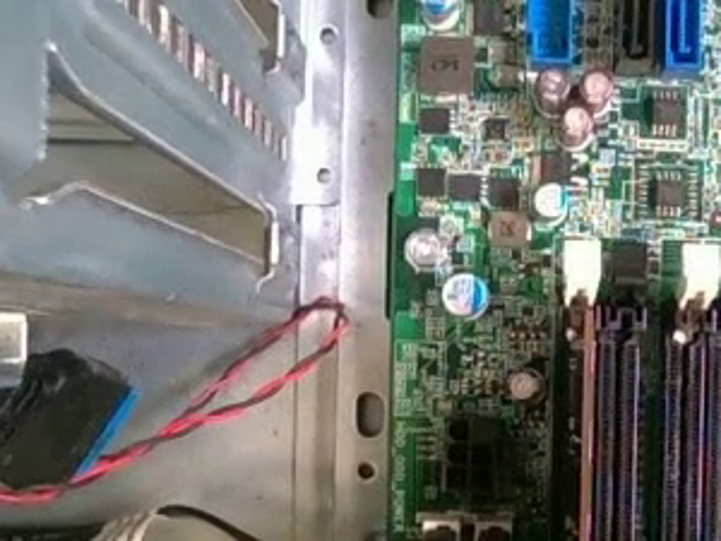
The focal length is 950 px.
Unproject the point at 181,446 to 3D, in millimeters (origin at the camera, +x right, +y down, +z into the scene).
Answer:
(-36, 36, 199)

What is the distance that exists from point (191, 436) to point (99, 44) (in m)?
0.115

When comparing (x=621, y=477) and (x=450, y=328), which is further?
(x=450, y=328)

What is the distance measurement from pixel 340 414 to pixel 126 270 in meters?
0.092

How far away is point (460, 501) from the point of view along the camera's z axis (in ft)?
0.581

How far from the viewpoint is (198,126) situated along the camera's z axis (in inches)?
5.13

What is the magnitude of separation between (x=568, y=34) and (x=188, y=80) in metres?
0.083

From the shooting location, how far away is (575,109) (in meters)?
0.169

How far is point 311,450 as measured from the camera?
0.638 ft

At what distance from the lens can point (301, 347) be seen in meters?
0.197

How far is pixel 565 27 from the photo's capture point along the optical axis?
18.2 centimetres

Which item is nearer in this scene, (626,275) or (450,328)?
(626,275)

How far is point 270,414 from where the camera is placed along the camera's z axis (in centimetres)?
19.7

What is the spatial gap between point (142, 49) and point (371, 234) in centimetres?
9.0

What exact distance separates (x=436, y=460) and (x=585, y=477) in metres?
0.031

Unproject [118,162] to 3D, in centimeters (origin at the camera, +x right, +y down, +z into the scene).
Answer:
(-4.6, -2.0, 19.7)

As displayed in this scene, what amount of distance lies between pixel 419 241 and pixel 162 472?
0.071 metres

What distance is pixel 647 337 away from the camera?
17.3 centimetres

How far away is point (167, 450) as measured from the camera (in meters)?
0.199

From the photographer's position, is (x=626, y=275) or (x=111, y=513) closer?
(x=626, y=275)

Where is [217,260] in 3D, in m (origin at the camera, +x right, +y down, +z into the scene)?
(-0.020, -0.001, 0.141)
